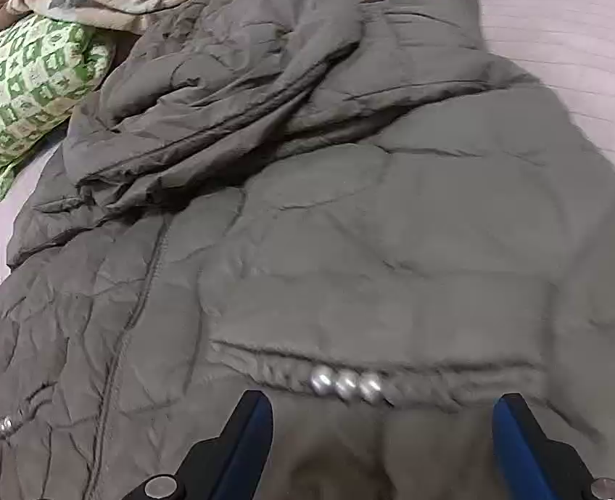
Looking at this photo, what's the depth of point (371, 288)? 0.181 m
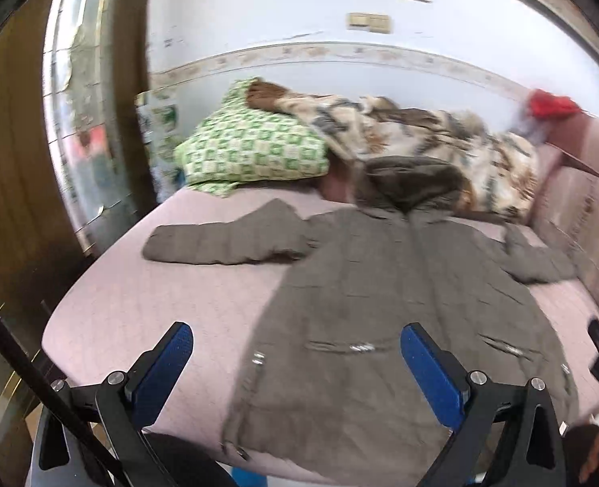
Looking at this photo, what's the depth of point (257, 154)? 0.712 m
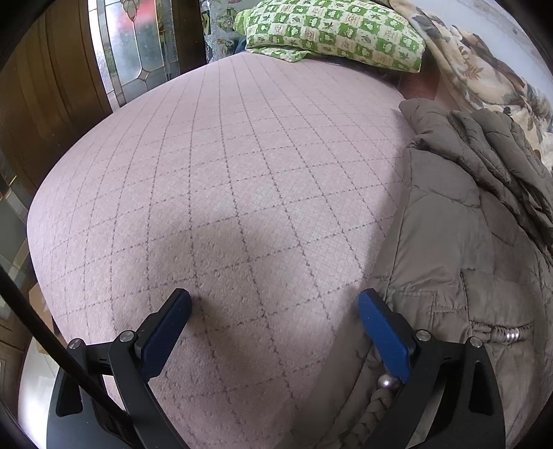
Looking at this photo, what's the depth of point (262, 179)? 0.174 m
